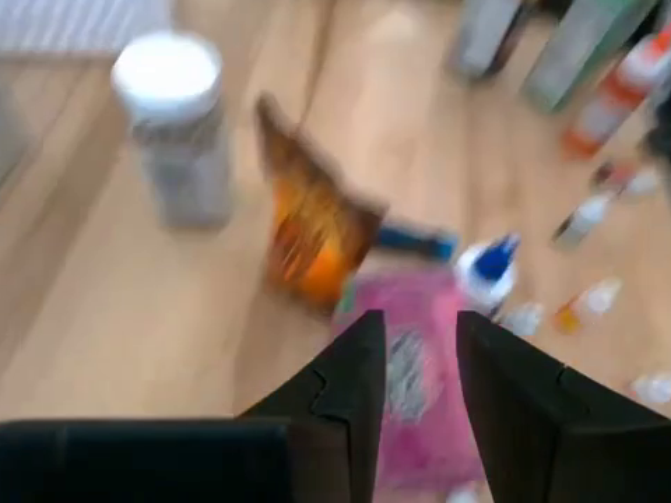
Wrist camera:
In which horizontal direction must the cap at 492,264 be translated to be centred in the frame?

Left

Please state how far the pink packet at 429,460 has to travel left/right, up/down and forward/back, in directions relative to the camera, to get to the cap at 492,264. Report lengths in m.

0.032 m right, then 0.063 m up, then 0.047 m forward

